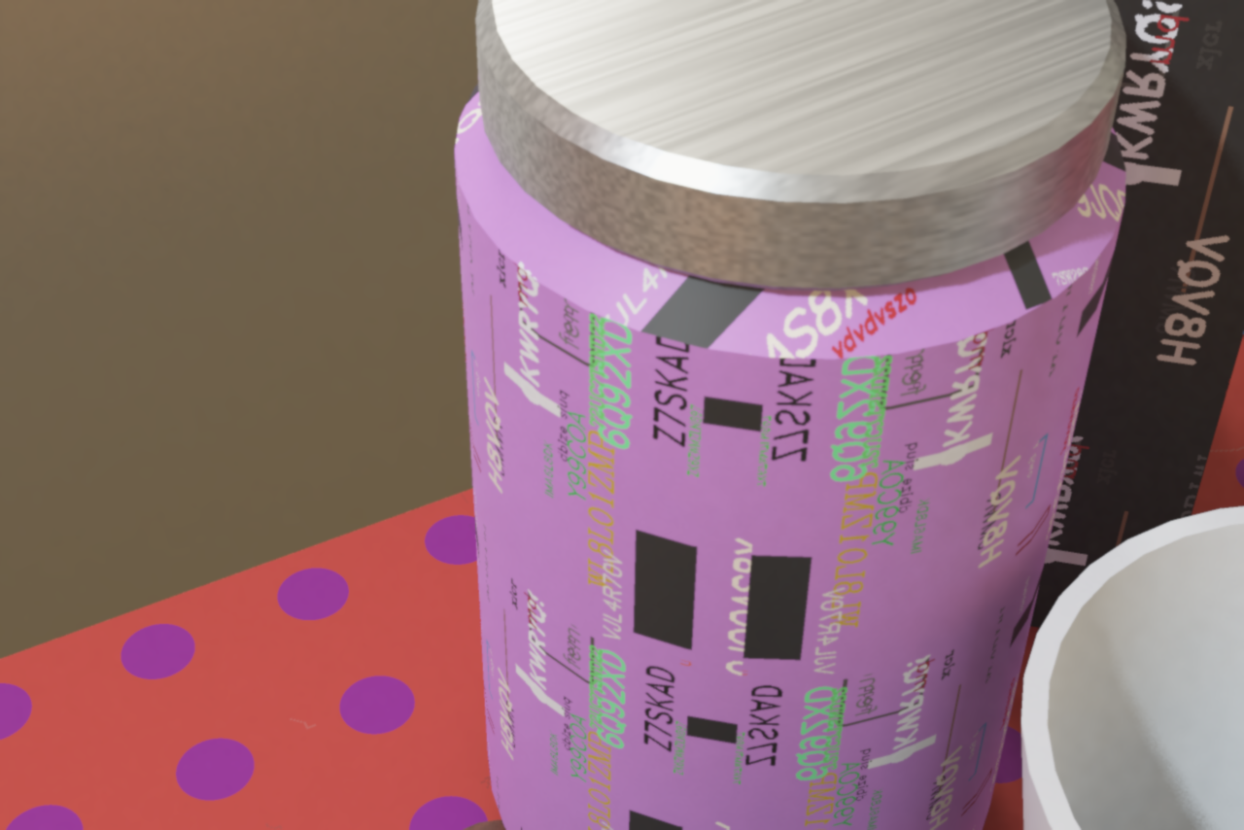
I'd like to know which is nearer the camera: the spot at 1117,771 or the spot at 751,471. The spot at 751,471
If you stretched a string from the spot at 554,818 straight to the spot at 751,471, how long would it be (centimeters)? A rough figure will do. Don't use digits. Eight centimetres
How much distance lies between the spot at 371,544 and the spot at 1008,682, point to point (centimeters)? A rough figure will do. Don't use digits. Thirteen centimetres
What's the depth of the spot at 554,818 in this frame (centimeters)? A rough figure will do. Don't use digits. Twenty-eight centimetres
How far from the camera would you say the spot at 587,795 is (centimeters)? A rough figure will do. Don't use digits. Twenty-seven centimetres
